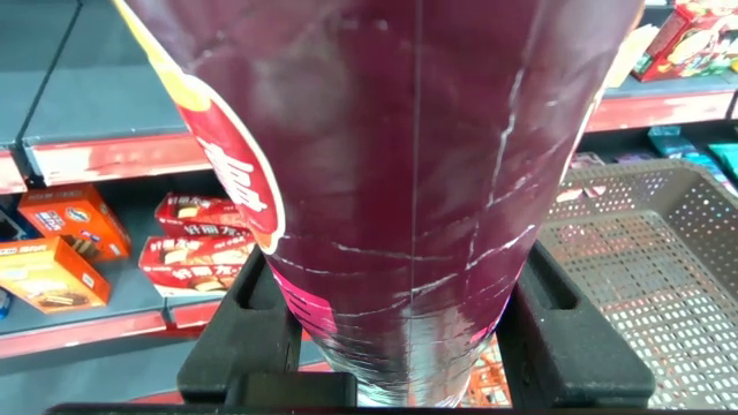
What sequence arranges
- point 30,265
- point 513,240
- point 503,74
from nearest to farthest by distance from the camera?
point 503,74 < point 513,240 < point 30,265

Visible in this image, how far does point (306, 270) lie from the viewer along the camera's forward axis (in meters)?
0.07

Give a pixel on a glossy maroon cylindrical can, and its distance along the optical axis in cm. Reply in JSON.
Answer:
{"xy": [404, 161], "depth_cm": 4.7}

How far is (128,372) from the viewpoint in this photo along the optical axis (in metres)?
0.93

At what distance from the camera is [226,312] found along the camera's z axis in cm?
8.4

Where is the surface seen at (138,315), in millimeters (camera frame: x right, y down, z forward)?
(-408, 195, 675)

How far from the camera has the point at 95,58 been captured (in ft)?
1.40

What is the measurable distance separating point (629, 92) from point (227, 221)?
0.64 meters

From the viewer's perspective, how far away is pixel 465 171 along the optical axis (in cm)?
4.9

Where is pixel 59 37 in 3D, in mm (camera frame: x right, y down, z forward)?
(-363, -200, 446)

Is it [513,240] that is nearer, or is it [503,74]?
[503,74]

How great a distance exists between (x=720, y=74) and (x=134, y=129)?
0.75 metres

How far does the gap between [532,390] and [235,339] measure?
0.206 feet

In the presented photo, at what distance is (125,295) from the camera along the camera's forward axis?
68.5cm

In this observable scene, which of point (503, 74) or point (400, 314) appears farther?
point (400, 314)

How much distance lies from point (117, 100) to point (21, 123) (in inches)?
3.35

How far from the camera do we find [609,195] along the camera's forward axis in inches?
21.14

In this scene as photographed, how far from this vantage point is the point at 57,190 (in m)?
0.62
